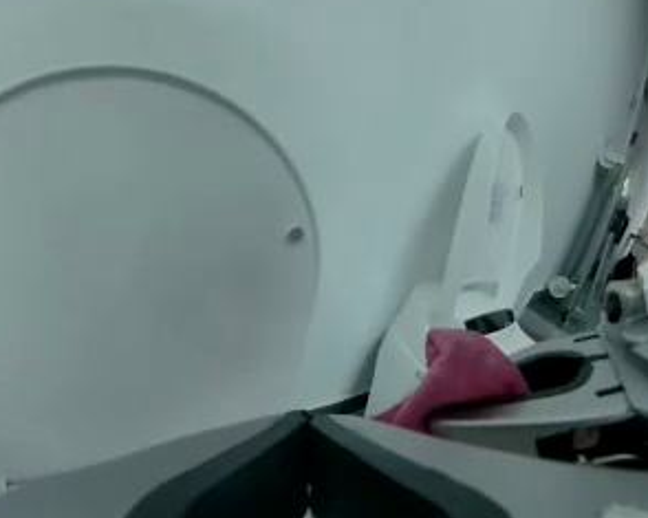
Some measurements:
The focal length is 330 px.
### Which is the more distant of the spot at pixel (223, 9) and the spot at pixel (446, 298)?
the spot at pixel (446, 298)

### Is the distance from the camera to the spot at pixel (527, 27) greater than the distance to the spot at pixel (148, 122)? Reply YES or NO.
YES

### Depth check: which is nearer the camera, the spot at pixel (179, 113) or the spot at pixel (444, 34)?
the spot at pixel (179, 113)

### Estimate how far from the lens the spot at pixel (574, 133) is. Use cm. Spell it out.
one hundred twenty centimetres

